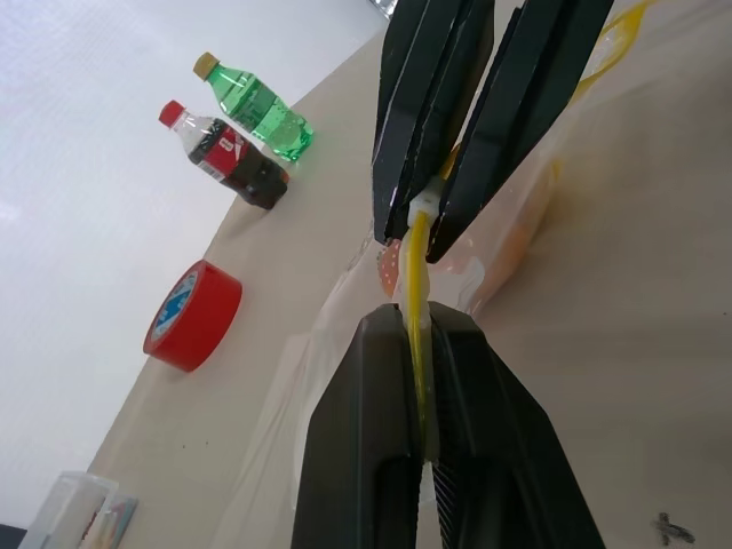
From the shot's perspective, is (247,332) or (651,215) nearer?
(651,215)

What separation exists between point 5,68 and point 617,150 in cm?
79.7

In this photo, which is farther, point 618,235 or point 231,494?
point 231,494

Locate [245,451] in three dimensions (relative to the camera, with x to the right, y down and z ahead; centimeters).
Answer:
(-7.7, 11.0, 28.1)

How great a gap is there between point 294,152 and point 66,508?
433mm

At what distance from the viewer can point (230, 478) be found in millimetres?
276

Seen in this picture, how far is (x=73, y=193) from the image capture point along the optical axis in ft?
2.216

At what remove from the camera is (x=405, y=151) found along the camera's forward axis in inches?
3.28

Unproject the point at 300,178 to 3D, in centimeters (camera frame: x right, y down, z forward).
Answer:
(-7.9, -11.3, 52.8)

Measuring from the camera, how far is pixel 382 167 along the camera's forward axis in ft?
0.289

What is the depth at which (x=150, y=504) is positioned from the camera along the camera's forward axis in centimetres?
34.4

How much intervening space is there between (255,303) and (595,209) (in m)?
0.309

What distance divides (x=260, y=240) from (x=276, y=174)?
8.1 centimetres

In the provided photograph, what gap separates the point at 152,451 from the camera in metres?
0.401

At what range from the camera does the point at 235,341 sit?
15.90 inches

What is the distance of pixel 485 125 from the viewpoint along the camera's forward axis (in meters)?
0.078

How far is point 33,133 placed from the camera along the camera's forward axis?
2.124 ft

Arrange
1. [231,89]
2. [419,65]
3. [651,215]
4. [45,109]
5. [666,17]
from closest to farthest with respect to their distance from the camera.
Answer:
[419,65] < [651,215] < [666,17] < [231,89] < [45,109]

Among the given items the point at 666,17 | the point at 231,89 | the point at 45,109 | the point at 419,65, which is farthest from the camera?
the point at 45,109

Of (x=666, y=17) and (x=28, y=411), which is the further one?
(x=28, y=411)

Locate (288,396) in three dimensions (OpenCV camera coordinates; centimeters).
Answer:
(-4.9, 7.5, 28.0)

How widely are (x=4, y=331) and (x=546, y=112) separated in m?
0.790

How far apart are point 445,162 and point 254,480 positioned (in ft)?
0.764
